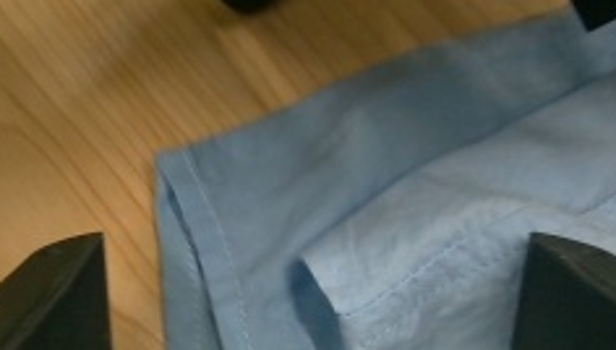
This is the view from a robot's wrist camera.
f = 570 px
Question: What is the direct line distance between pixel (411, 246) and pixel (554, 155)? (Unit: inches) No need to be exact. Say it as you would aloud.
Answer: Two inches.

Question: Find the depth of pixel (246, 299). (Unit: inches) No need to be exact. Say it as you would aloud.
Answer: Four inches.

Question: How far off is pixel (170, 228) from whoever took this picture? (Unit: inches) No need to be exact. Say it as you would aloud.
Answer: Five inches.

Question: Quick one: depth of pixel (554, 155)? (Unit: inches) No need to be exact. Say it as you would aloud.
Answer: Five inches.

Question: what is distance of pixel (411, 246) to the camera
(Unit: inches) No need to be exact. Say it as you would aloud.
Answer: Four inches.

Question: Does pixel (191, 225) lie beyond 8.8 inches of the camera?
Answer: No.

